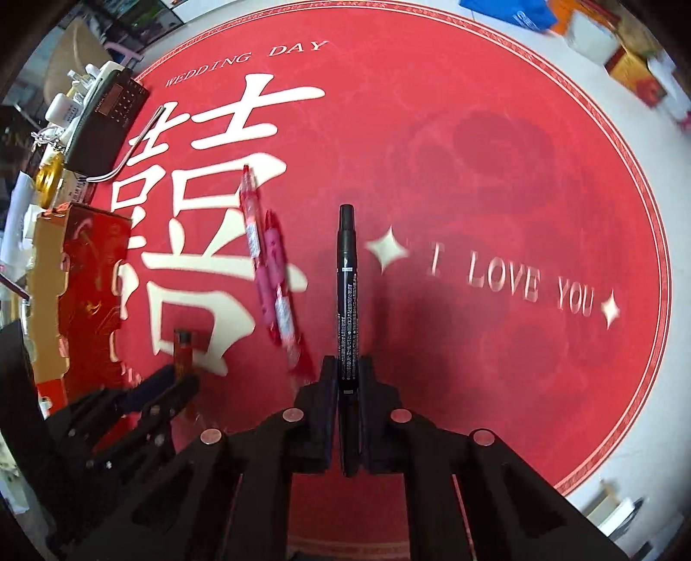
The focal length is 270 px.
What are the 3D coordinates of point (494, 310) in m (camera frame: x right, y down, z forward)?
(0.095, 0.011, 0.154)

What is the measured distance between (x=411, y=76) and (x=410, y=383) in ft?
0.790

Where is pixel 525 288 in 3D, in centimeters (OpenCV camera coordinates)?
(11.8, -0.4, 15.0)

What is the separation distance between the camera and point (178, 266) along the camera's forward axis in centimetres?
19.8

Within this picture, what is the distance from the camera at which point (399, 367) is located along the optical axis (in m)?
0.165

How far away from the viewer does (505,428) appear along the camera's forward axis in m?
0.150

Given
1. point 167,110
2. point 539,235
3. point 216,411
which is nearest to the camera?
point 539,235

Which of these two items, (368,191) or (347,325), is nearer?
(347,325)

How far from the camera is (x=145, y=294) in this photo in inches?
8.14

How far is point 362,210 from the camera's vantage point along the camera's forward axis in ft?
0.556

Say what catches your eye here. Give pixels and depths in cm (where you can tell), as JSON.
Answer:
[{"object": "black marker", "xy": [347, 276], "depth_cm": 11.8}, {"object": "dark radio", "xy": [108, 121]}, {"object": "gold cap", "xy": [48, 177]}]

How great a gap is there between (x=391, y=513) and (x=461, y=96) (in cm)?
34.6

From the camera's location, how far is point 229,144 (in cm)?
19.1

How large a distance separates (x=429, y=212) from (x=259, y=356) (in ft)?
0.505

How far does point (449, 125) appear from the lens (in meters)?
0.158

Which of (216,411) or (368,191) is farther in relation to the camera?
(216,411)

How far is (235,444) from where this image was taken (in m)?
0.066

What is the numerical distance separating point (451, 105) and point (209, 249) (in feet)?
0.736
